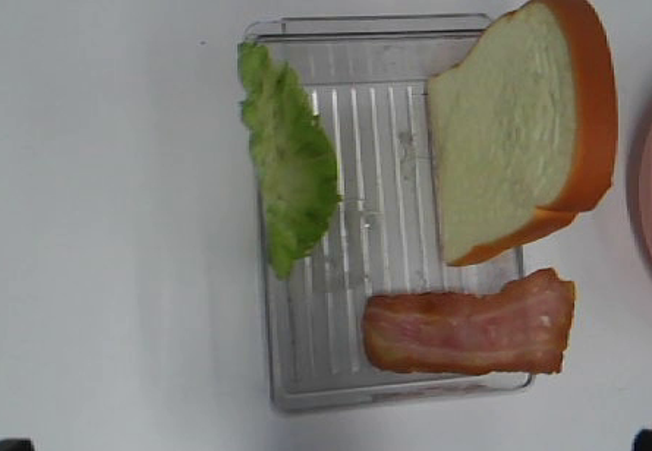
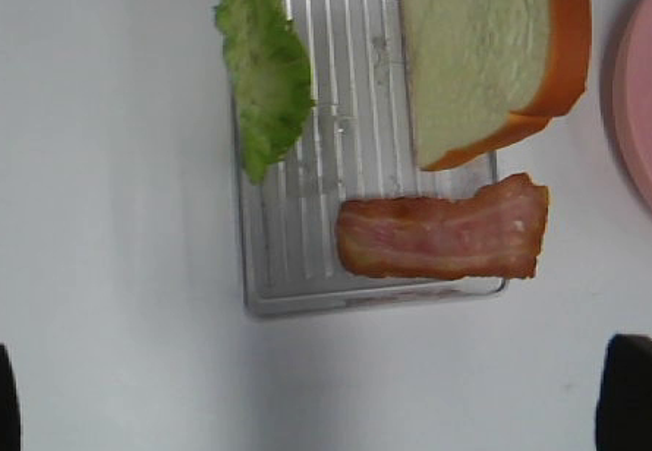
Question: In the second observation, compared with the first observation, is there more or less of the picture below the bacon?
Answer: More

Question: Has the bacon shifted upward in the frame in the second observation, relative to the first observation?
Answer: Yes

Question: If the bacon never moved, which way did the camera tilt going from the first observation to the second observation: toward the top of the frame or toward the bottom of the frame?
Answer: Toward the bottom of the frame

